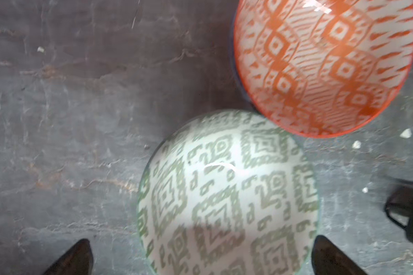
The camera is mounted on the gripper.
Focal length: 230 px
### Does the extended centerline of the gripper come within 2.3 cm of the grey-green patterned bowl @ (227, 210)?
No

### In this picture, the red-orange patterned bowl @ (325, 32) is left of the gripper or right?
right

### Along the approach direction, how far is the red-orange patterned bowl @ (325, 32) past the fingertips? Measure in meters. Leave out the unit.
0.13

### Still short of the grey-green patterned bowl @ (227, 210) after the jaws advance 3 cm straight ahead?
Yes

